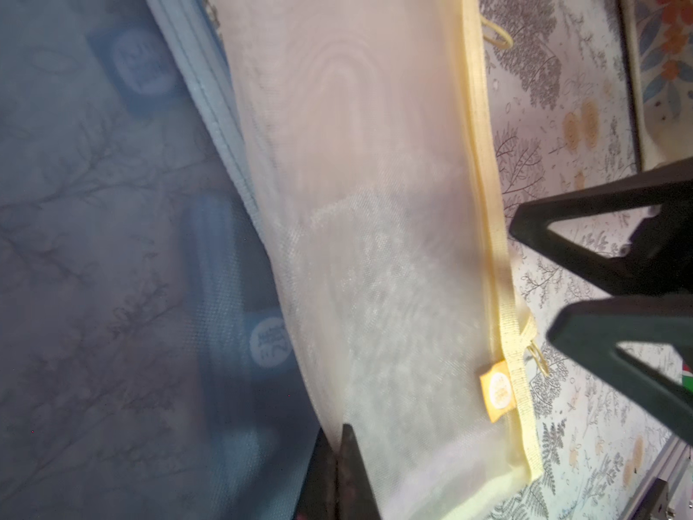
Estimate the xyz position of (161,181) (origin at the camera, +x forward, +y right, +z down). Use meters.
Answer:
(0.080, -0.052, -0.020)

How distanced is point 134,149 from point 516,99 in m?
0.20

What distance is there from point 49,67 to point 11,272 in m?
0.05

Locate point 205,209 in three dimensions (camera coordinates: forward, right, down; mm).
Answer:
(86, -42, -14)

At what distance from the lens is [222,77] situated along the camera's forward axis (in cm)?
8.8

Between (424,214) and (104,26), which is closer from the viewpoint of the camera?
(104,26)

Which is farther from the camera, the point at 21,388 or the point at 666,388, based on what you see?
the point at 666,388

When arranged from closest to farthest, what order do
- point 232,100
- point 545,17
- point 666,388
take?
point 232,100 → point 666,388 → point 545,17

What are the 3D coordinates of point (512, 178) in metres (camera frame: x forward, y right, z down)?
(0.183, 0.102, -0.047)

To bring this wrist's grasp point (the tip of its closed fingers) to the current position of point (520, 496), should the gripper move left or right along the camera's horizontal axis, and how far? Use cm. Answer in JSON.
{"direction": "right", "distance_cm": 11.7}

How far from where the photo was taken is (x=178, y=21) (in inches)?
3.27

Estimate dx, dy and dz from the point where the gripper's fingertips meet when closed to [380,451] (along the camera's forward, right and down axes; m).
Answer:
(0.019, 0.016, 0.017)

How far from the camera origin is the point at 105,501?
71 mm

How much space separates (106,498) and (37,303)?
5.0 cm

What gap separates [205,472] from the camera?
84 millimetres

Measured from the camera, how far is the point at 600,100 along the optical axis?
26.2 cm

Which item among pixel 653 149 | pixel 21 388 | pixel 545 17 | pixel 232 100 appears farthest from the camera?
pixel 653 149

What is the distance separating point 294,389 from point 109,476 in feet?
0.17

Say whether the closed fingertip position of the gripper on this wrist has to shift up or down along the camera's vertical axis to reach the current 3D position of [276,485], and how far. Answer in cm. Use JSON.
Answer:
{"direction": "down", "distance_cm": 1.8}

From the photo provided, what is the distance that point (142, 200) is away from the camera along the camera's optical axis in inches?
3.07

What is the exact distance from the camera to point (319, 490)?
0.07 meters

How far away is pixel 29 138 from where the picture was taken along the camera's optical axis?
66 millimetres

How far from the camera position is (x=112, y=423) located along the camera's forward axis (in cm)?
7.3

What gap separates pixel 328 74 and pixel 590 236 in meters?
0.26

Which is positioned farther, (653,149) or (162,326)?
(653,149)

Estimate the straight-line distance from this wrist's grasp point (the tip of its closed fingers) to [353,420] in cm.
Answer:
1.5
